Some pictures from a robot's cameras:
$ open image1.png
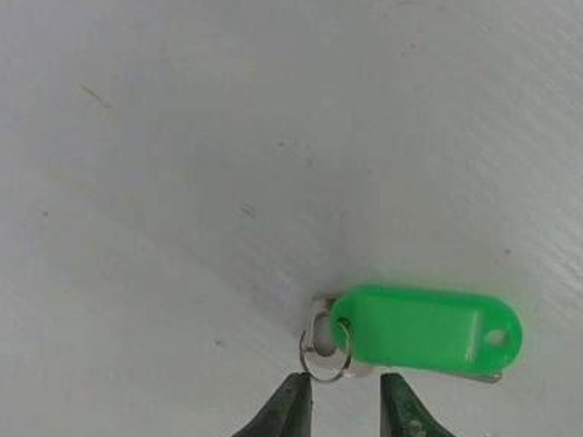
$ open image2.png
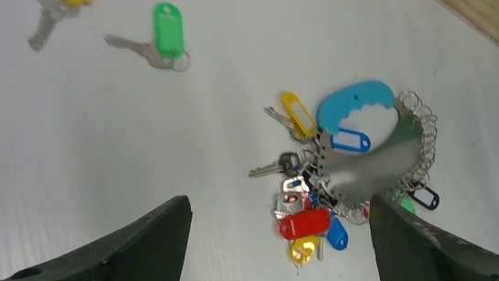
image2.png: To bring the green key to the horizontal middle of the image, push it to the right.
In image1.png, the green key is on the right.
